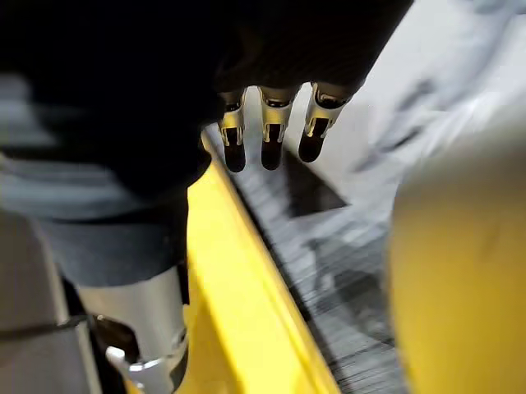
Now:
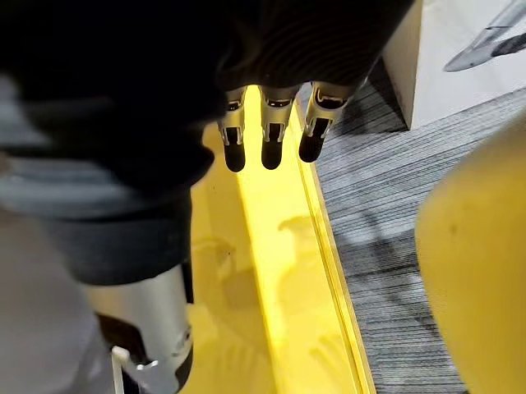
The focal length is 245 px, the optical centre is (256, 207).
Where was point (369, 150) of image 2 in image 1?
[320, 228]
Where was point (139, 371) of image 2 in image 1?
on the gripper
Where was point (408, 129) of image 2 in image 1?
[348, 203]
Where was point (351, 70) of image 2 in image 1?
on the gripper
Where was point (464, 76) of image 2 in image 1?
[370, 169]
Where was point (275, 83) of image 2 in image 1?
on the gripper
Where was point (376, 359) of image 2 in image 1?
out of view
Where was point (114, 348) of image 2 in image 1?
on the gripper
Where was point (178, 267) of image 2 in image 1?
on the gripper
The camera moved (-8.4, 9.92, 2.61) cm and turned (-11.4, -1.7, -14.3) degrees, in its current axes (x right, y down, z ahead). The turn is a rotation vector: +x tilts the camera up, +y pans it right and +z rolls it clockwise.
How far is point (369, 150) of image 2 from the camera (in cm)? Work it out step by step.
Same point in image 1: (320, 228)
Lens distortion: small
Corrected for the turn = (320, 228) rotated by (11.4, 1.7, 14.3) degrees = (326, 196)
Shift in y = 196 - 150 = 46 px
Pixels from centre = 196 - 207 = -11 px
Depth = (focal length × move down - pixels from centre × move ahead) / shift = (245 × 9.92 - (-11) × 2.61) / 46 = (2430.4 - (-28.71)) / 46 = 2459.11 / 46 = 53.5 cm
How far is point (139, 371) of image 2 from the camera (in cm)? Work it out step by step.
Same point in image 1: it moves with the camera, so can't triangulate
Estimated depth ≈ 7.2 cm
